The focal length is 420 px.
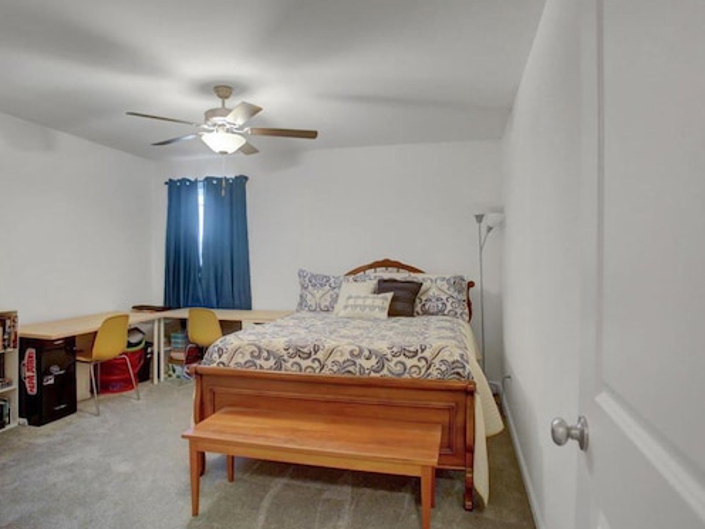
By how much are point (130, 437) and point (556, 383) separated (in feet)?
9.43

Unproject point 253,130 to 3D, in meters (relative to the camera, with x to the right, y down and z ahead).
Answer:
(-0.69, -0.94, 2.95)

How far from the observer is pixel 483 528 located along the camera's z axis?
202 centimetres

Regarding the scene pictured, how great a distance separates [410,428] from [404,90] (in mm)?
2208

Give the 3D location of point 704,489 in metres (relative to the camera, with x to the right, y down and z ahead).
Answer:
(0.37, 0.24, 0.46)

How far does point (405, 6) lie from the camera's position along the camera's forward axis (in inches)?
78.6

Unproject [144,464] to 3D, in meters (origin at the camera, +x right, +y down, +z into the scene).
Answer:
(-1.32, 1.26, 2.60)

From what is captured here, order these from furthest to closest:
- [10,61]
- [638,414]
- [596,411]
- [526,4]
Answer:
[10,61], [526,4], [596,411], [638,414]

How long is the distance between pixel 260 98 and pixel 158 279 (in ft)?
9.68

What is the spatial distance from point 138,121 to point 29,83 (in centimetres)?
88

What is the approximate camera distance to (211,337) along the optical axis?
13.1 feet

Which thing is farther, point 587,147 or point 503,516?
point 503,516

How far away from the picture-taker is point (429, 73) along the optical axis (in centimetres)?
270

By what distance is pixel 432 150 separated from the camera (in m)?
4.36

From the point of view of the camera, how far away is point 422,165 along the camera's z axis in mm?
4383

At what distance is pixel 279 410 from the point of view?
248cm

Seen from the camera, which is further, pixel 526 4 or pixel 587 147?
pixel 526 4

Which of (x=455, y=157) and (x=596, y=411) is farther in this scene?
(x=455, y=157)

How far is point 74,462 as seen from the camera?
8.53ft

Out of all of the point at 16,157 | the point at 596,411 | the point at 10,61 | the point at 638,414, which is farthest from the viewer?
the point at 16,157

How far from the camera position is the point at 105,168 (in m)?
4.37

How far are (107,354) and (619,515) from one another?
12.2ft

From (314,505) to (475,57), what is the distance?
2.63m
